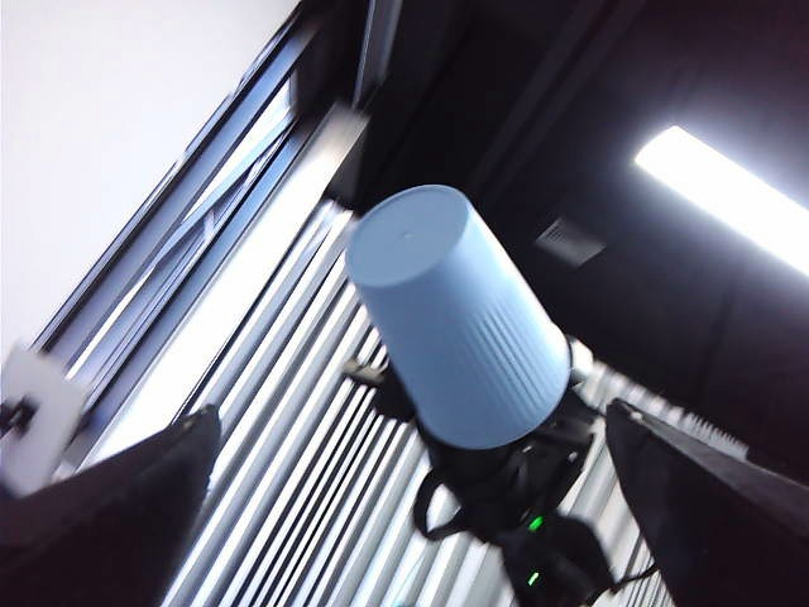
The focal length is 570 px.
estimated depth of the pale blue ribbed cup: 0.26 m
the pale blue ribbed cup horizontal side vs hand: right
